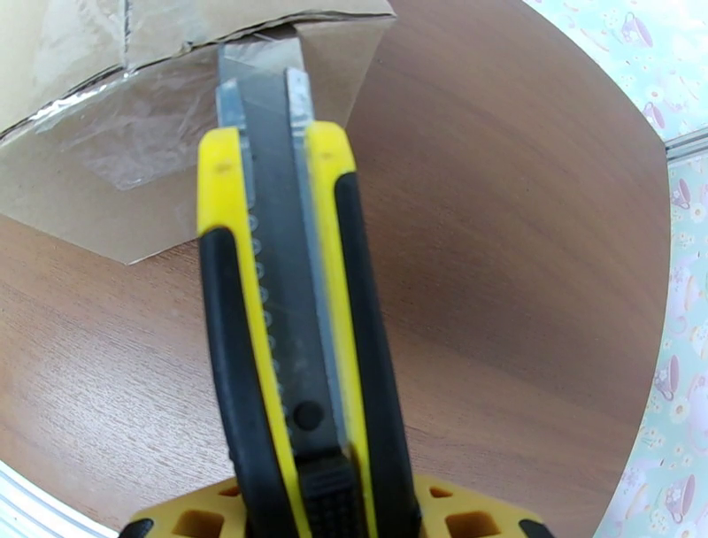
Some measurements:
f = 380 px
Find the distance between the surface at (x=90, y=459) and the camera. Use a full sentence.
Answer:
Judging by eye, the surface at (x=90, y=459) is 198 mm from the camera.
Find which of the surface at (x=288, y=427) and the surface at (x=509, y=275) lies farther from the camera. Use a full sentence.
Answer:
Between the surface at (x=288, y=427) and the surface at (x=509, y=275), the greater distance from the camera belongs to the surface at (x=509, y=275).
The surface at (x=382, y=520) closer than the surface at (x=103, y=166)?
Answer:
Yes
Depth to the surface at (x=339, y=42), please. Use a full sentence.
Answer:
Judging by eye, the surface at (x=339, y=42) is 79 mm from the camera.
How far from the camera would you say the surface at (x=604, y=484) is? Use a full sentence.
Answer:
Judging by eye, the surface at (x=604, y=484) is 315 mm from the camera.
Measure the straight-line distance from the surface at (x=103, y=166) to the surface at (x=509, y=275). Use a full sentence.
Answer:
The real-world distance between the surface at (x=103, y=166) and the surface at (x=509, y=275) is approximately 281 mm.
